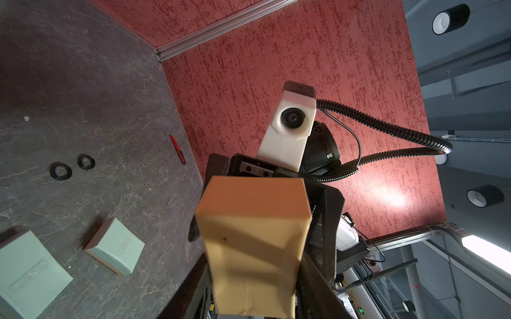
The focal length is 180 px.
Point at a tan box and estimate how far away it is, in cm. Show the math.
Location: (252, 213)
Endpoints: (204, 245), (303, 248)
Span in pixels = √((303 - 204)² + (248 - 245)²) = 99 px
Real span ≈ 4.4 cm
Distance from the camera = focal length × real span / span in pixels = 180 × 4.4 / 99 = 8.0 cm
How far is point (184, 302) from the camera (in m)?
0.063
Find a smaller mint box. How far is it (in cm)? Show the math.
Location: (116, 247)
Endpoints: (97, 232), (137, 260)
Span in pixels = √((137 - 97)² + (260 - 232)²) = 49 px
Real span ≈ 8.0 cm
Distance from the camera = focal length × real span / span in pixels = 180 × 8.0 / 49 = 29.4 cm
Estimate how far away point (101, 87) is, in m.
0.383
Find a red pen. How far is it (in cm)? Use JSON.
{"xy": [180, 153], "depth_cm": 61.3}
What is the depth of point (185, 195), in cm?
58.0
